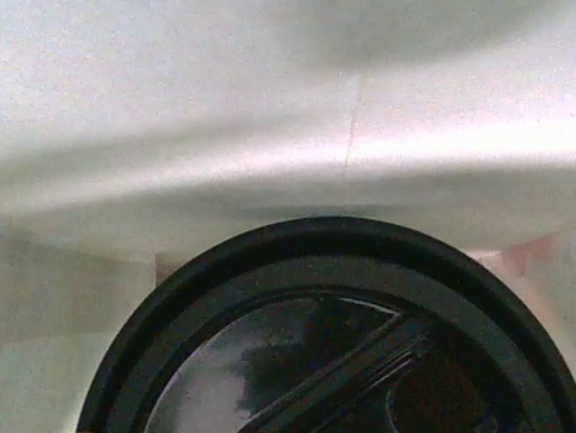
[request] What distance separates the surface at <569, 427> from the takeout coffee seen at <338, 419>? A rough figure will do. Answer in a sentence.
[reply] The segment joining the surface at <569, 427> and the takeout coffee seen at <338, 419> has a length of 4 centimetres.
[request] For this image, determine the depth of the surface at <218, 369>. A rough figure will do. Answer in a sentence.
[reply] The distance between the camera and the surface at <218, 369> comes out to 11 centimetres.
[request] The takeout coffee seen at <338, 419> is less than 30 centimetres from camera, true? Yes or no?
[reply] Yes.
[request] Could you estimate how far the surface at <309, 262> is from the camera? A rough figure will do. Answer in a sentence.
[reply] In this image, the depth of the surface at <309, 262> is roughly 11 centimetres.
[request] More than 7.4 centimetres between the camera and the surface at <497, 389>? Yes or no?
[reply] Yes.
